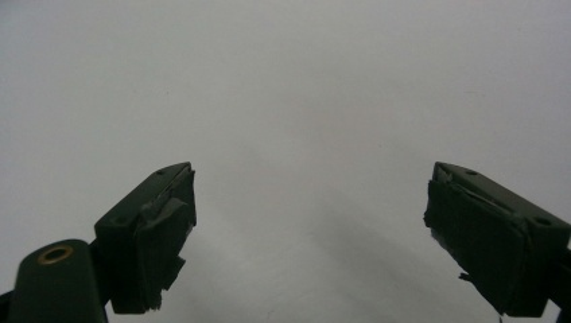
> Is it pixel (x=384, y=65) or pixel (x=280, y=284) that's farther from the camera?
Pixel (x=384, y=65) is farther.
> How far off is pixel (x=371, y=109) from pixel (x=384, y=65)? A rough figure will do.
About 35 millimeters, straight-line.
> How far apart are pixel (x=352, y=160) and pixel (x=142, y=203) in real space, point to point? A rough figure will do.
It's about 113 millimeters.
> How far from the camera would you say pixel (x=531, y=102) is? A rough figure will do.
159 millimeters from the camera.
> Tell which is farther away: pixel (x=142, y=203) or pixel (x=562, y=217).
Pixel (x=562, y=217), by depth.
